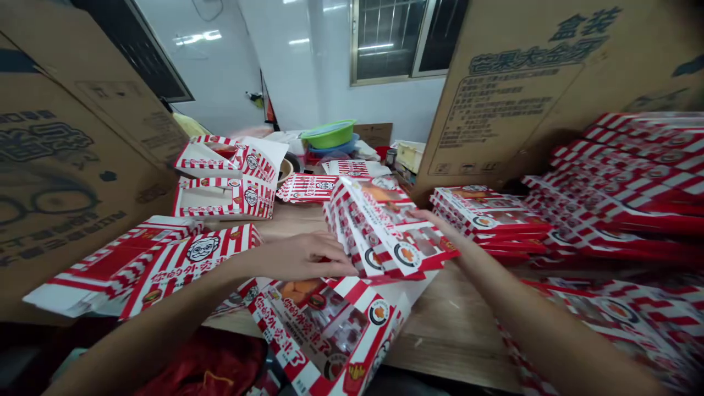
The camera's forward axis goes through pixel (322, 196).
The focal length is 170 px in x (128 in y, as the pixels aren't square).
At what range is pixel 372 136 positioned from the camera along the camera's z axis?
1918 millimetres

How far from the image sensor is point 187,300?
171 mm

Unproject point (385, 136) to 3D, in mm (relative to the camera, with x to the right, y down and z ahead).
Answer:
(695, -873, 1904)

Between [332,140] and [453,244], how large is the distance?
80.1 cm

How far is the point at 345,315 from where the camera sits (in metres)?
0.263

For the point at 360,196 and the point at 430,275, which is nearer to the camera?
the point at 360,196

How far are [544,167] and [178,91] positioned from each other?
2.851 meters

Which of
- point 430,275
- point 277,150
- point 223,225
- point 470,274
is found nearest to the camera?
point 470,274

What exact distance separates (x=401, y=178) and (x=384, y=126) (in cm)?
142.7

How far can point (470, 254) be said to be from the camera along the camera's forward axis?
0.262 meters

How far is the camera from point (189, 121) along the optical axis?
1350 mm

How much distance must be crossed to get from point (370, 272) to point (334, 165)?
726 mm

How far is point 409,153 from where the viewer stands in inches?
22.95

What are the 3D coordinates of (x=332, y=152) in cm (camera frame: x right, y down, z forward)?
(4.9, -30.3, 89.0)

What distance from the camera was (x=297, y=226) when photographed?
572 millimetres

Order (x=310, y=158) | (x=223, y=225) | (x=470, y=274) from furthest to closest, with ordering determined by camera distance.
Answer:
(x=310, y=158), (x=223, y=225), (x=470, y=274)

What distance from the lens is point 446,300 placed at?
0.357 m

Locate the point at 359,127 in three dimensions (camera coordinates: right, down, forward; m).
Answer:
(0.392, -0.988, 1.862)

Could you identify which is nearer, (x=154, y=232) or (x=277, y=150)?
(x=154, y=232)

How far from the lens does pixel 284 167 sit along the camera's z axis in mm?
882

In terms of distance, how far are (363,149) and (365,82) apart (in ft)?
4.057

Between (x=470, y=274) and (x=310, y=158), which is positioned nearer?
(x=470, y=274)

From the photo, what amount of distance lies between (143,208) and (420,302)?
0.806m
